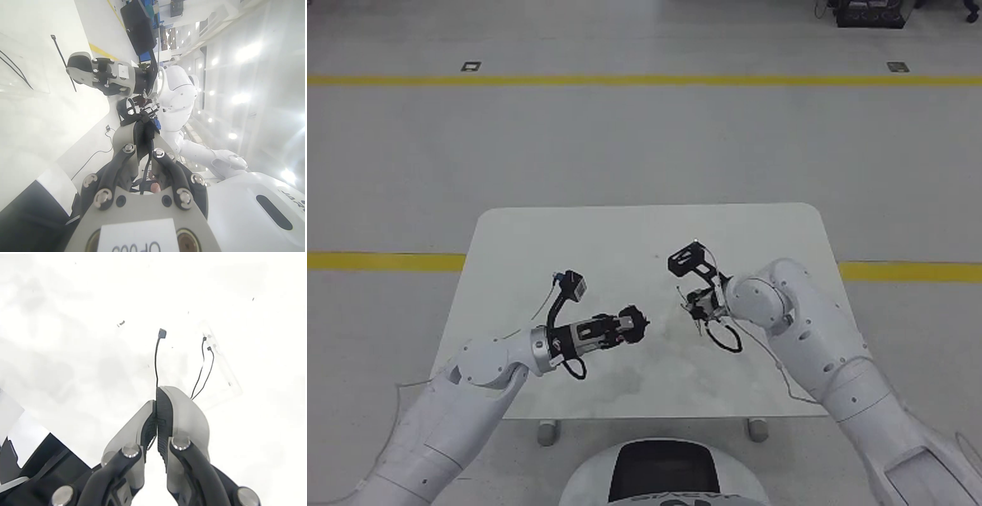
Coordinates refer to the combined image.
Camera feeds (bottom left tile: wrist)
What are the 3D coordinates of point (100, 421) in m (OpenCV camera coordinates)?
(-0.081, 0.067, 0.286)

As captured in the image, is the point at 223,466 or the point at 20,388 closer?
the point at 223,466

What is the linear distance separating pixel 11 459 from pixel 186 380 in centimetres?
80.5

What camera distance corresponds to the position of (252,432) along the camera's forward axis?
0.244 m

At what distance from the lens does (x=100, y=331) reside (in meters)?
0.272

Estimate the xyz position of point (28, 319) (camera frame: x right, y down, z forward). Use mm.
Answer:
(-185, -88, 291)

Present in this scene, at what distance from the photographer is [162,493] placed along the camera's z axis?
10.96 inches

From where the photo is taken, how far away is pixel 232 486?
7.1 cm

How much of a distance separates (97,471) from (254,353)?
9.24 inches

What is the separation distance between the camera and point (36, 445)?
0.674 metres

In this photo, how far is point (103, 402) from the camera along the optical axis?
0.281m

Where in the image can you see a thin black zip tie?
[156, 357]

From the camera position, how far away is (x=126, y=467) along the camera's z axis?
7.3cm

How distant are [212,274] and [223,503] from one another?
253mm

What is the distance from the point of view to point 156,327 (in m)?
0.257

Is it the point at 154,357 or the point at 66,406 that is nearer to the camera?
the point at 154,357

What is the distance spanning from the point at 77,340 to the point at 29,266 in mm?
121

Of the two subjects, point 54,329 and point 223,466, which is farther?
point 54,329

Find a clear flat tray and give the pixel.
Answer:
(227,374)
